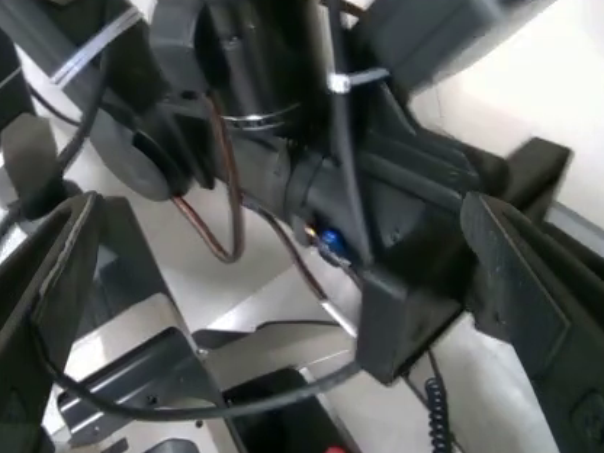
Would you say the point at (514, 398) sits under 30 cm away from the camera?

no

Camera distance of the point at (269, 305)? Measure in centimetres. Leave out the unit.

100.4

Tell which is farther away: the point at (580, 58) or the point at (445, 356).

point at (445, 356)

distance camera the point at (600, 84)
Measure in centimetres. Leave out the unit.

55.3

Need depth of the point at (336, 357) from the camera. Measure in centimetres. Leave out the unit.

84.8

